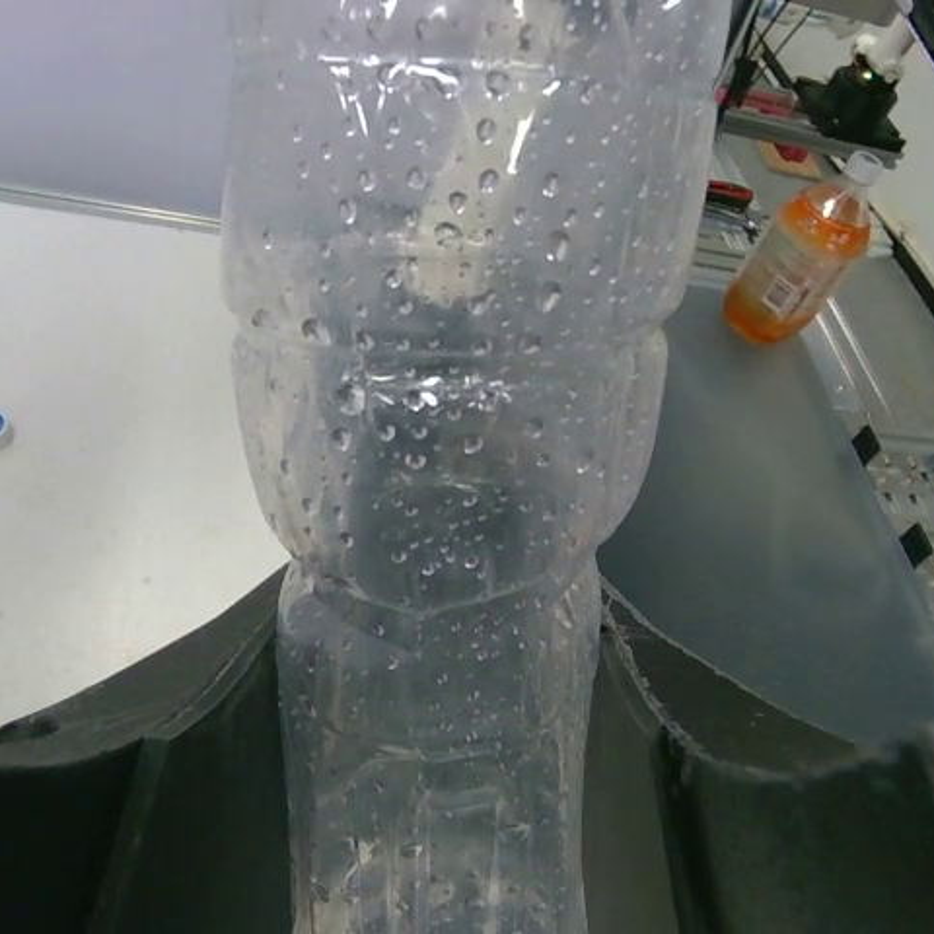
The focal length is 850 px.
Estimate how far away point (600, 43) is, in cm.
8.5
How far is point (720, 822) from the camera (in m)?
0.050
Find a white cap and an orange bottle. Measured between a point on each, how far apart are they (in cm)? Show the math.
White cap: at (861, 170), depth ~ 79.2 cm
Orange bottle: at (816, 238), depth ~ 79.3 cm
Gap across the image ~ 7.8 cm
Depth gap = 79.3 - 79.2 = 0.1 cm
Distance = sqrt(gap across the image**2 + depth gap**2) = sqrt(7.8**2 + 0.1**2) = 7.8 cm
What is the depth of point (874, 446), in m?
0.817
